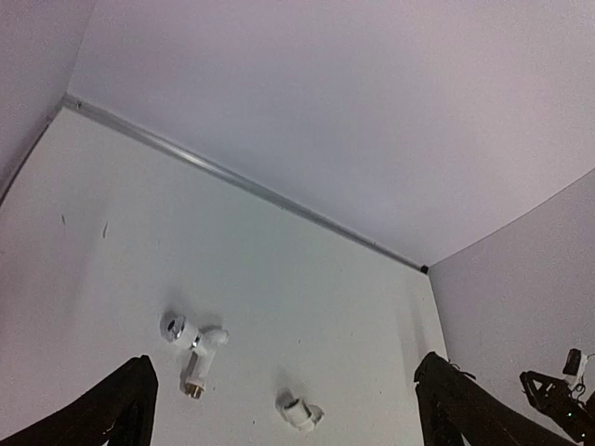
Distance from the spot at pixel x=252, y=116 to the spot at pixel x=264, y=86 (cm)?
6 cm.

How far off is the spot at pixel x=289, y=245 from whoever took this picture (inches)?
25 in.

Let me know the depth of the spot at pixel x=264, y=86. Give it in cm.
50 cm.

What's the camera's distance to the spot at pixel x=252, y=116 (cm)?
54 cm.

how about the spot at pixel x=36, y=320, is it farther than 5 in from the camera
Yes.

